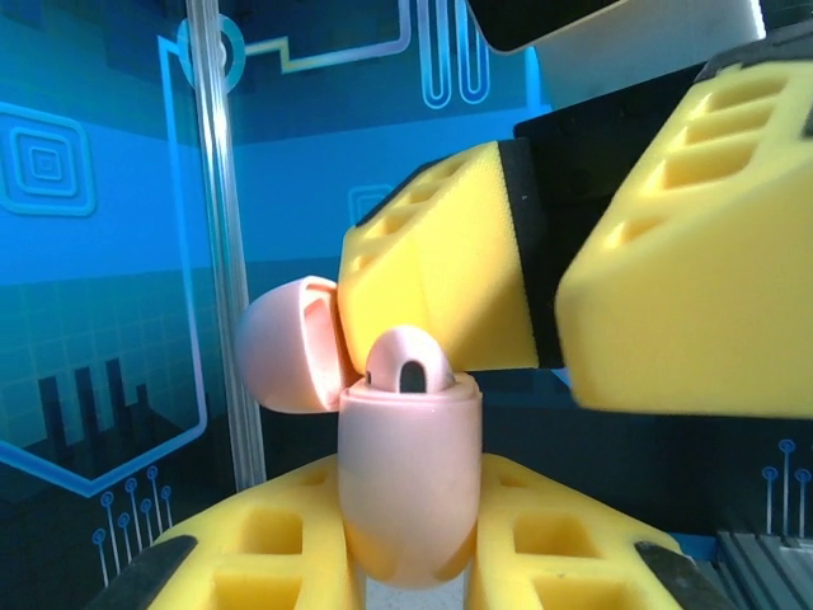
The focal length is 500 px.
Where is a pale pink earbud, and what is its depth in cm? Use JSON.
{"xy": [409, 357], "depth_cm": 6.6}
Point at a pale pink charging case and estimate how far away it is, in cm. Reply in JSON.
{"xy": [407, 483], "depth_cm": 6.1}
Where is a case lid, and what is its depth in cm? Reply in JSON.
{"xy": [286, 347], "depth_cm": 7.0}
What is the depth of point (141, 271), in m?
0.677
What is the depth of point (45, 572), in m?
0.540
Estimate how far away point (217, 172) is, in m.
0.792
